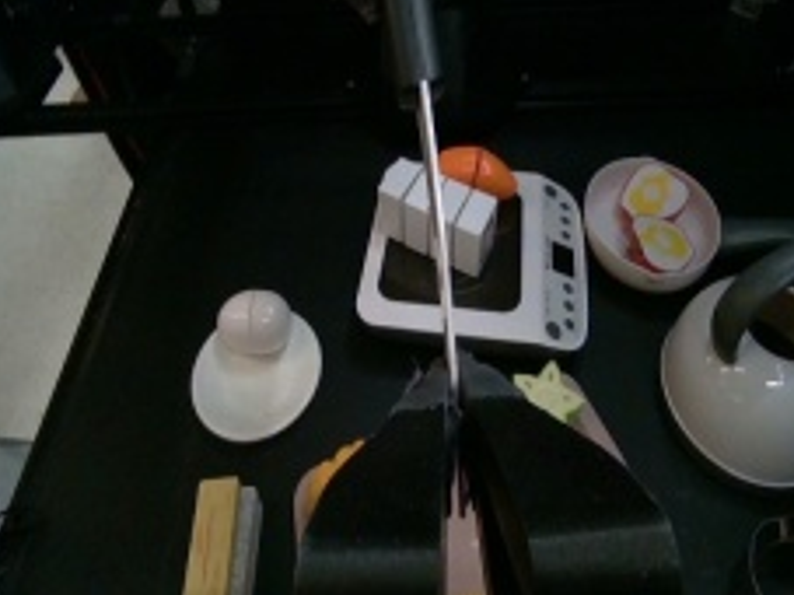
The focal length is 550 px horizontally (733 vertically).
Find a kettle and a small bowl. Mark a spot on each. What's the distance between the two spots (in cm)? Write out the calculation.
Kettle: at (753, 369), depth ≈ 39.5 cm
Small bowl: at (606, 218), depth ≈ 56.4 cm
Difference in the image plane ≈ 11.7 cm
Depth difference = 56.4 − 39.5 = 16.9 cm
Distance = √(difference in the image plane² + depth difference²) = √(11.7² + 16.9²) = 20.6 cm
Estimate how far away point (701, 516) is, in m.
0.399
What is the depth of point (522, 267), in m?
0.497
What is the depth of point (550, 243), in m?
0.524
